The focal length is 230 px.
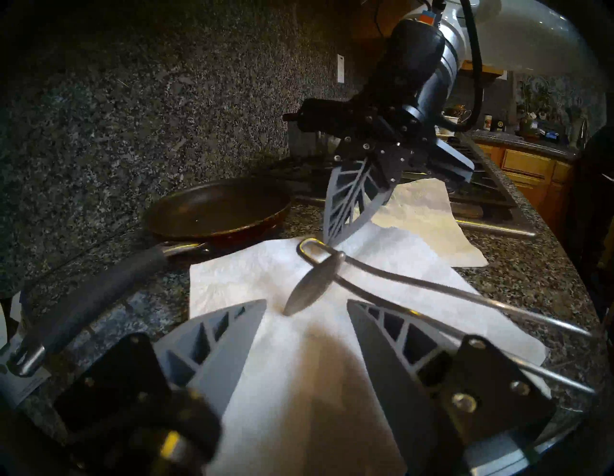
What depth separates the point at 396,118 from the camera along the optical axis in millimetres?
159

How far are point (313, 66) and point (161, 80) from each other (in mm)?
573

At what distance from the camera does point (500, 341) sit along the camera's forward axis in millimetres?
104

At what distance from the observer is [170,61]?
1.080 feet

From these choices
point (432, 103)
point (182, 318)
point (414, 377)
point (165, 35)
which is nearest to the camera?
point (414, 377)

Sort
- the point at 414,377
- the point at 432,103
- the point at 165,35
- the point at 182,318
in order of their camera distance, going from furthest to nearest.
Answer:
the point at 165,35, the point at 182,318, the point at 432,103, the point at 414,377

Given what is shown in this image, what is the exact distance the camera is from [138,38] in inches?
10.52

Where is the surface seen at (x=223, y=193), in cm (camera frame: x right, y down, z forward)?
(-13.9, -7.7, 38.5)

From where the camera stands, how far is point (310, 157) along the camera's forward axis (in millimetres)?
447

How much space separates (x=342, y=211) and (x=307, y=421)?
127mm

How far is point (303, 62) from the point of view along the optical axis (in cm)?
66.8

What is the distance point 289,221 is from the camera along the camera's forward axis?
1.116ft

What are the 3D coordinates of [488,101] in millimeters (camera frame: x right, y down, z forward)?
(1557, -1179, 1679)

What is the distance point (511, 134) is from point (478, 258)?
2.298 meters

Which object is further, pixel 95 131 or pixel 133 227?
pixel 133 227

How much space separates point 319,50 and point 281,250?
86.8 cm

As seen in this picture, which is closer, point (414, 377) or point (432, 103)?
point (414, 377)

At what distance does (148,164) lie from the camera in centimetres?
35.0

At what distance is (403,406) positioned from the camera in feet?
0.211

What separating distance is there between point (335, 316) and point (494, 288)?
17.7cm

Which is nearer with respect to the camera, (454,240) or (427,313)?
(427,313)

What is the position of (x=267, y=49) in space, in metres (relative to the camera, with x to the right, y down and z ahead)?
(-0.096, -0.471, 0.521)

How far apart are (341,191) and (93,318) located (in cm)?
18.5
